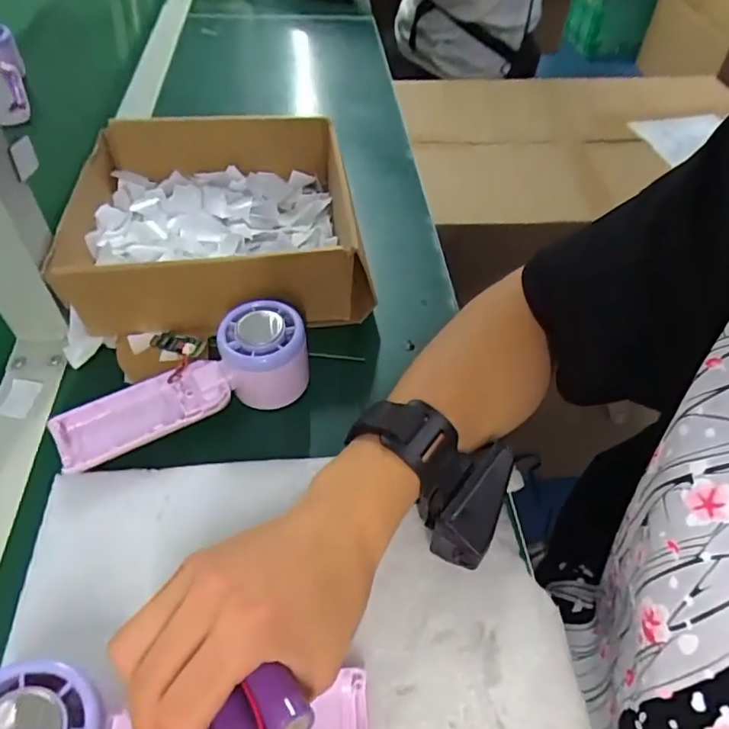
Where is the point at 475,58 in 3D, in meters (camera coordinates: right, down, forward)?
(0.215, -0.592, 1.077)

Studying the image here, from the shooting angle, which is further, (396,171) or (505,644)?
(396,171)

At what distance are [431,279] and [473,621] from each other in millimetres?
281

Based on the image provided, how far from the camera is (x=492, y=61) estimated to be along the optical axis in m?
1.09

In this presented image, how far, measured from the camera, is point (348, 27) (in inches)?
33.48

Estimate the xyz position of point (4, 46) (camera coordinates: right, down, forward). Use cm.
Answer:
(-43.4, -38.3, 67.1)

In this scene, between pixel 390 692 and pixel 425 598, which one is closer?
pixel 390 692

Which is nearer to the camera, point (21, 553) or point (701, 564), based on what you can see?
point (701, 564)

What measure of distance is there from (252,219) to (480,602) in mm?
361

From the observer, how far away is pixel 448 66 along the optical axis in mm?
1097

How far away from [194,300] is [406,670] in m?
0.27

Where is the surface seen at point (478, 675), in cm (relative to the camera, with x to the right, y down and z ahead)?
(5.6, 15.4, 27.6)

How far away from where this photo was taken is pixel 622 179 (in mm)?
868

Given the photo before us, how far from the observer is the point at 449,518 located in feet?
0.96

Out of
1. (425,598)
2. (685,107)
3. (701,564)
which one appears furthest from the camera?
(685,107)

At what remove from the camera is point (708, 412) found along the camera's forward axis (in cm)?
22.7

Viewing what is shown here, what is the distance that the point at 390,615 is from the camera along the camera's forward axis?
297 mm

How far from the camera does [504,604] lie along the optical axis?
29.9cm

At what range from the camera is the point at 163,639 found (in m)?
0.22

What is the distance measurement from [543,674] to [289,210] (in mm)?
419

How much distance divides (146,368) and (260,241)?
0.485ft

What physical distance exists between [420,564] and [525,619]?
0.06 metres

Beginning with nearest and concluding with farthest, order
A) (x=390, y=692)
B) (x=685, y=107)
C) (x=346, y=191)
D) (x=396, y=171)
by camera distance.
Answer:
(x=390, y=692), (x=346, y=191), (x=396, y=171), (x=685, y=107)
